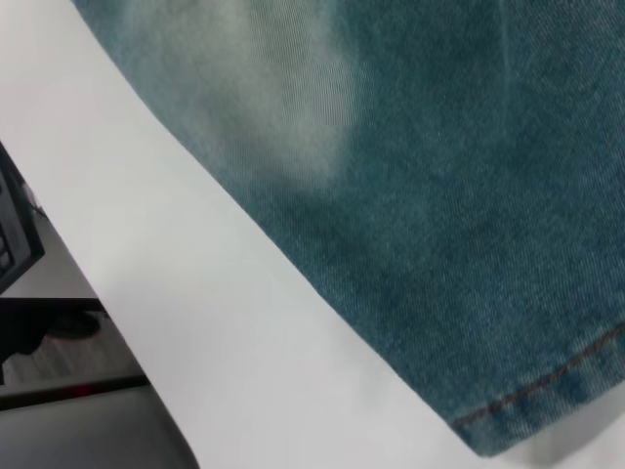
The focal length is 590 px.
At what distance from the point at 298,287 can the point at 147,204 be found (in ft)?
0.322

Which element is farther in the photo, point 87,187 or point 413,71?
point 87,187

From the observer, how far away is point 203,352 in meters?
0.276

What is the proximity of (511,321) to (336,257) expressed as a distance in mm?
71

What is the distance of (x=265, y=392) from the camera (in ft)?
0.846

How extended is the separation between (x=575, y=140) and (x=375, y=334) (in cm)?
10.0

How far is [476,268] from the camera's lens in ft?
0.706

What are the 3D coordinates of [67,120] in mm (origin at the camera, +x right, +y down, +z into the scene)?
(-141, -65, 335)

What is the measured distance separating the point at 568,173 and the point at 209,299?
0.535 ft

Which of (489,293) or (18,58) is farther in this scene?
(18,58)

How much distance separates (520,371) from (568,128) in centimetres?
8.5

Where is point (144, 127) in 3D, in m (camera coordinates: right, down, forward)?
(-0.090, -0.056, 0.307)

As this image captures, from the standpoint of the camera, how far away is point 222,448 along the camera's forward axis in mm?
266

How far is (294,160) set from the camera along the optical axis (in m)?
0.253

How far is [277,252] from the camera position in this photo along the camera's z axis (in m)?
0.263

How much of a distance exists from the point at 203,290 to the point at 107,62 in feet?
0.465

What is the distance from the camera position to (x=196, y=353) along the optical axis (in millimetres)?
278

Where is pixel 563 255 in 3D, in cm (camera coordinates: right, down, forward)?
(8.3, 0.7, 20.2)

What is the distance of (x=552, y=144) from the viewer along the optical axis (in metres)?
0.206

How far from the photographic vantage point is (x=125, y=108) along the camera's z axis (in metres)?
0.314
